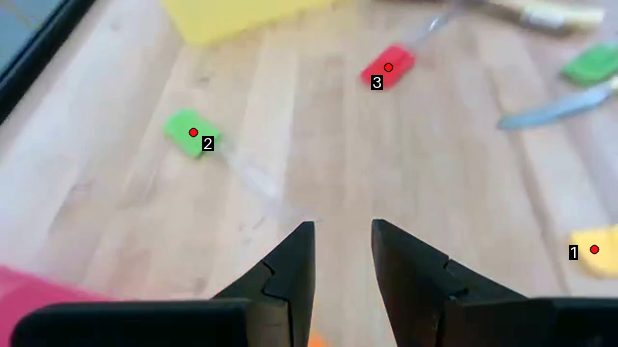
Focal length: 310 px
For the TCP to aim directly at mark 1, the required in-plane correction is 0.178 m to the right and 0.060 m down.
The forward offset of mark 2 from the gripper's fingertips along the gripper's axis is 0.186 m.
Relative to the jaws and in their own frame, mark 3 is 0.067 m to the right, 0.051 m up and 0.237 m forward.
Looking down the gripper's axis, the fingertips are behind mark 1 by 0.082 m.
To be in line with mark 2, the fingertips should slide 0.119 m to the left.
